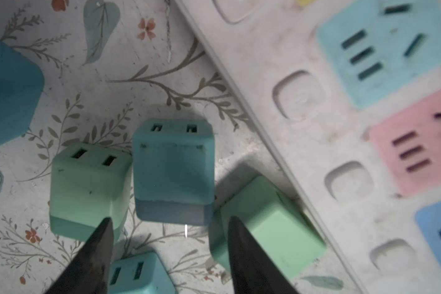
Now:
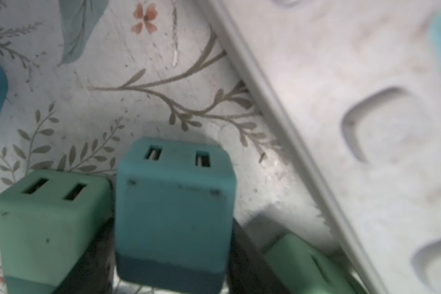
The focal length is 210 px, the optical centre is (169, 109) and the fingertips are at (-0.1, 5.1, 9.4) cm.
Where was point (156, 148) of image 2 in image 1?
[159, 125]
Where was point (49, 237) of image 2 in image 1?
[91, 190]
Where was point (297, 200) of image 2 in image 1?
[263, 159]
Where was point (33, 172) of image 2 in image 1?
[68, 146]
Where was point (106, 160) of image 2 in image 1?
[120, 135]
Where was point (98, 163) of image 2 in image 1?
[114, 137]
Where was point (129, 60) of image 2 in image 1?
[135, 59]
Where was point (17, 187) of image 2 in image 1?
[66, 153]
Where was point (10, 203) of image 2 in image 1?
[64, 163]
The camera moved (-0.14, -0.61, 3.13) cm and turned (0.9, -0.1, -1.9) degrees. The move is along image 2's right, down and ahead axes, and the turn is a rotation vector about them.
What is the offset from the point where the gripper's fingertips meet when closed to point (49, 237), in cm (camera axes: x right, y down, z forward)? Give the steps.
Same point in image 1: (91, 190)
Lens distortion: small
With the camera's turn undone = (91, 190) rotated by (-0.9, 0.1, 1.9) degrees = (88, 191)
Shift in y = 191 − 237 = -46 px
Pixels from centre = 191 − 109 = 82 px
Depth = (focal length × move down − pixels from centre × move ahead) ÷ shift = (210 × (-0.61) − 82 × 3.13) ÷ (-46) = (-128.1 − 256.66) ÷ (-46) = -384.76 ÷ (-46) = 8.4 cm
Right of the camera ≈ -4.8 cm
Down from the camera ≈ 4.8 cm
From the fingertips = (right, down, depth) − fingertips = (-4.8, 4.8, 8.4) − (-0.1, 5.1, 9.4) = (-4.7, -0.3, -1.0) cm
Between the fingers? maybe
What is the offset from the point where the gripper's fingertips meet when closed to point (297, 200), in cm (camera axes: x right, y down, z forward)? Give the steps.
Same point in image 1: (263, 159)
Lens distortion: small
With the camera's turn undone = (263, 159) rotated by (-0.9, 0.1, 1.9) degrees = (262, 166)
Shift in x = 262 − 297 = -35 px
Pixels from centre = 262 − 169 = 93 px
Depth = (focal length × move right − pixels from centre × move ahead) ÷ shift = (210 × (-0.14) − 93 × 3.13) ÷ (-35) = (-29.4 − 291.09) ÷ (-35) = -320.49 ÷ (-35) = 9.2 cm
Right of the camera ≈ 5.6 cm
Down from the camera ≈ 3.7 cm
From the fingertips = (right, down, depth) − fingertips = (5.6, 3.7, 9.2) − (-0.1, 5.1, 9.4) = (5.7, -1.4, -0.2) cm
Between the fingers? no
